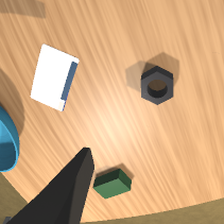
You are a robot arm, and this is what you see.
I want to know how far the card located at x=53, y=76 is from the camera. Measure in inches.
12.3
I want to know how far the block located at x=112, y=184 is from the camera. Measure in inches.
14.6
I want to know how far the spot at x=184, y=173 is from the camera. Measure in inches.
14.5
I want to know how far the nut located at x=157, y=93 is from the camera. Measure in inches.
11.4
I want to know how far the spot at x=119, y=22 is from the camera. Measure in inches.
10.3
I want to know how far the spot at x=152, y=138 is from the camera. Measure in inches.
13.3
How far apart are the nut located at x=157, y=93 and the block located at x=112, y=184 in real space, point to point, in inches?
6.7
